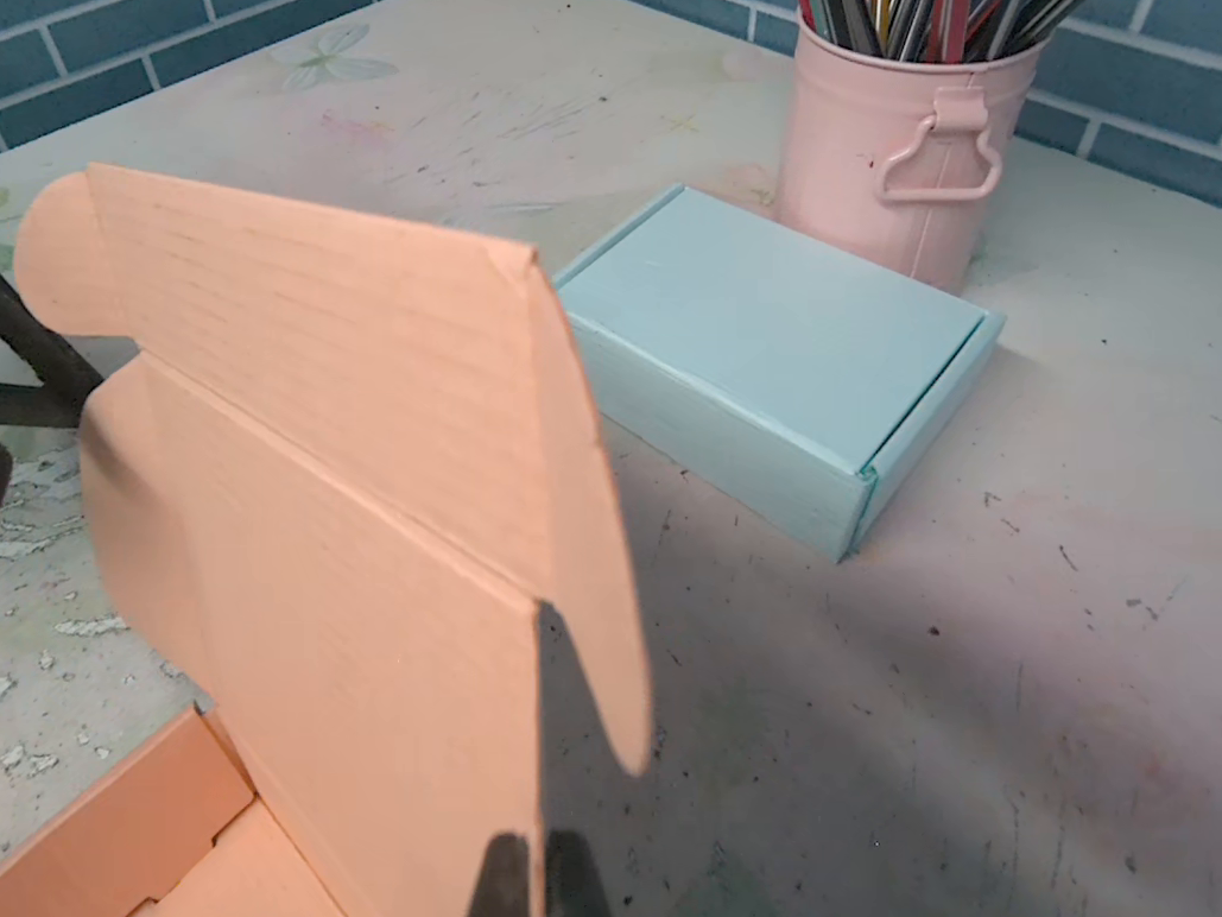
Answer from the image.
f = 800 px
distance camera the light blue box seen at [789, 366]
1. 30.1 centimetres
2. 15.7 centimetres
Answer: 1.
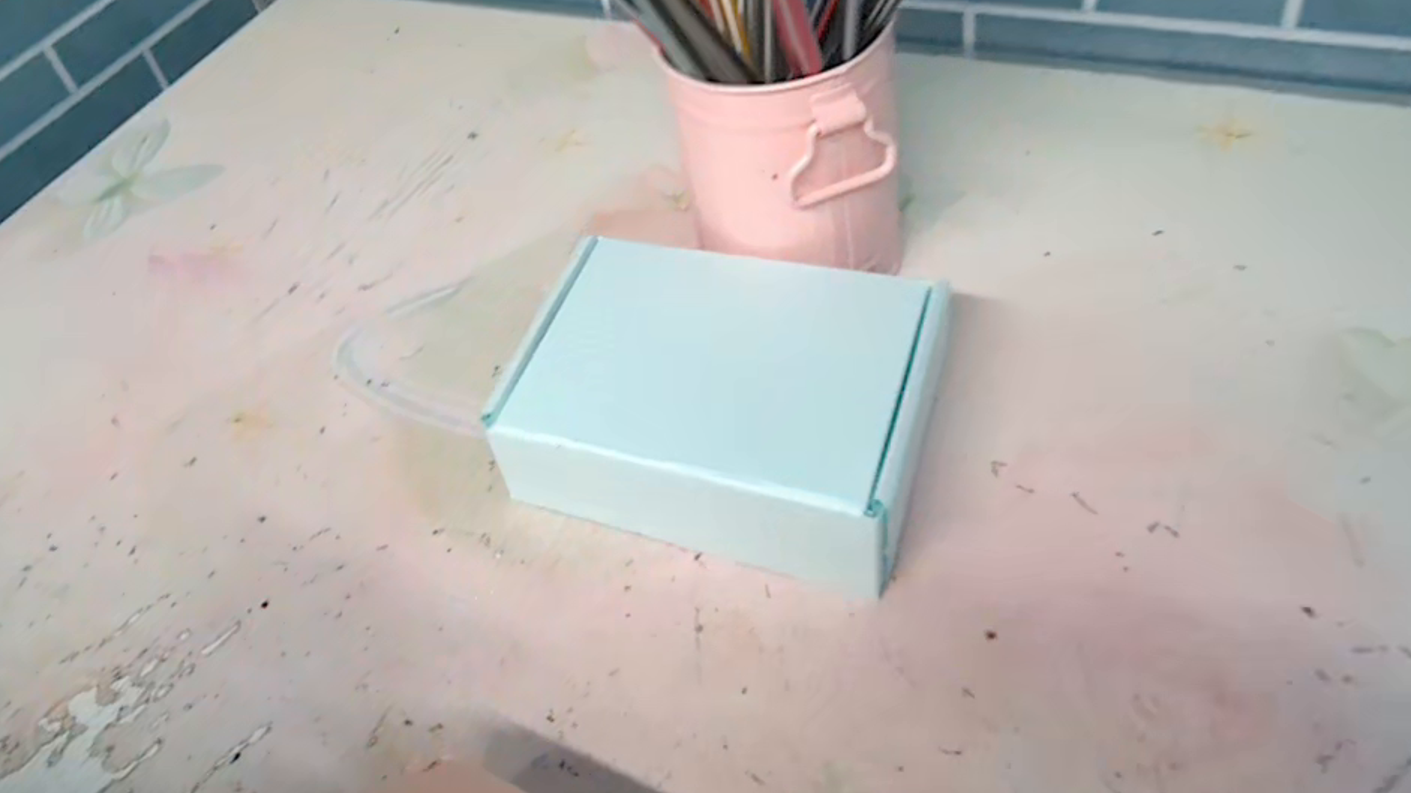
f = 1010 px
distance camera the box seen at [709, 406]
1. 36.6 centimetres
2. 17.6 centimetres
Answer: 1.
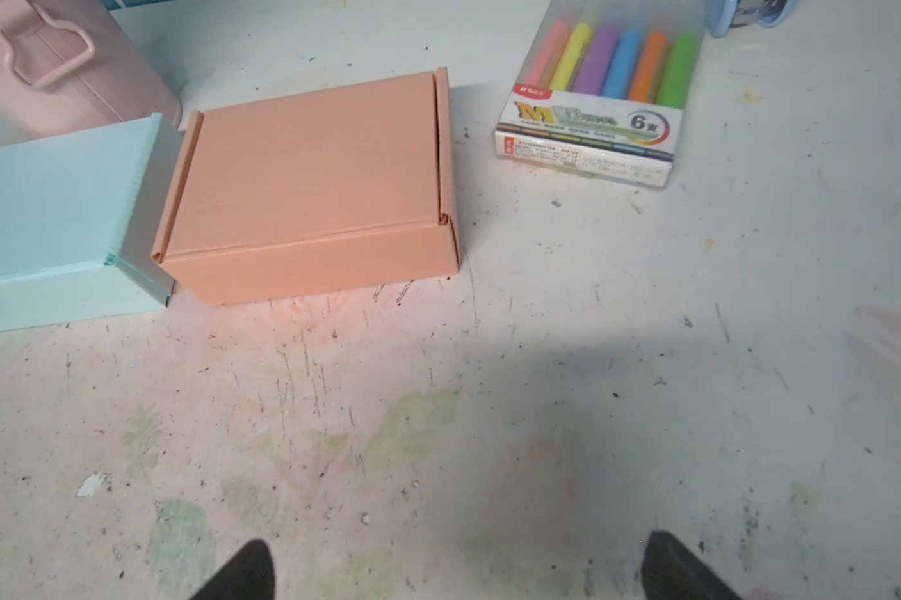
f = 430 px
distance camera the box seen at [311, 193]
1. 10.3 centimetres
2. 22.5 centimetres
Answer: 2.
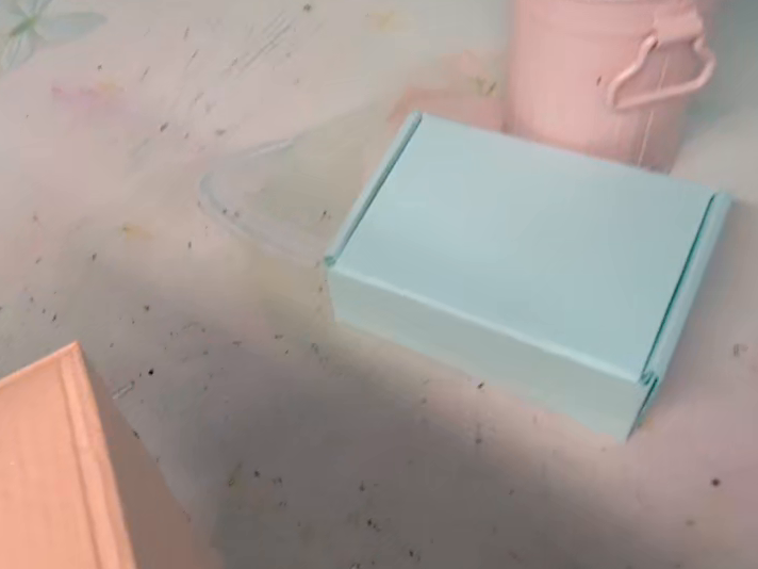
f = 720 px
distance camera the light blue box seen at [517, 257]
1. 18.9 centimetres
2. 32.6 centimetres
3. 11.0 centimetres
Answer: 2.
